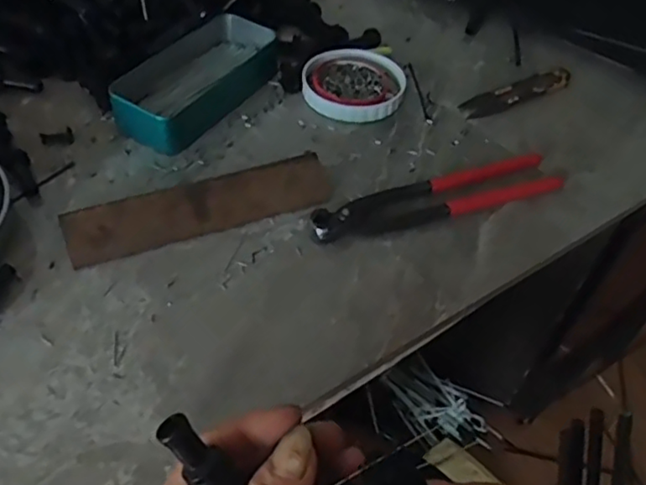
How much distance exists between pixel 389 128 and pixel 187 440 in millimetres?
350

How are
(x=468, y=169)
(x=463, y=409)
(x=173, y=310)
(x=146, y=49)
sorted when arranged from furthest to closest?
(x=463, y=409)
(x=146, y=49)
(x=468, y=169)
(x=173, y=310)

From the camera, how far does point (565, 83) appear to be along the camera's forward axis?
0.592 metres

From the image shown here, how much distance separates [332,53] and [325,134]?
0.332ft

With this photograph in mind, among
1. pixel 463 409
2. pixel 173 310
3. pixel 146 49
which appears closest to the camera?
pixel 173 310

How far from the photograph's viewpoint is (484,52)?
627mm

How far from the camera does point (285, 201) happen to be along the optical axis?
0.458m

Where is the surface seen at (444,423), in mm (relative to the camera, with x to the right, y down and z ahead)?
(223, 333, 1162)

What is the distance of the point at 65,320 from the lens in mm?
388

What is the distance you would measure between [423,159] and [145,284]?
0.240 meters

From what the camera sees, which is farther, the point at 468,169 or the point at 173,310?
the point at 468,169

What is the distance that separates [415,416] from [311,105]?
2.616ft

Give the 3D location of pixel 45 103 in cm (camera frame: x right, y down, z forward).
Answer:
(-23.7, -11.9, 54.0)

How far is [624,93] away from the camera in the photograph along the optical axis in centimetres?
59.7

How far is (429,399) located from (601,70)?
733 millimetres

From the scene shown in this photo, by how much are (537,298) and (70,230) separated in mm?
630

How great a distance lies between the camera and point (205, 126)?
517mm

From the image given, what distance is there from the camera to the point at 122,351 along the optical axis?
0.376 metres

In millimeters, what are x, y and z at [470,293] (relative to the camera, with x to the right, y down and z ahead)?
(98, 34, 419)

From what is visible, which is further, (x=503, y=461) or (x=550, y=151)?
(x=503, y=461)

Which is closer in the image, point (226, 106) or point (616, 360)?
point (226, 106)

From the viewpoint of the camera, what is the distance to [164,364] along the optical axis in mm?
371

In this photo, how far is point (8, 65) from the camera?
55.5cm
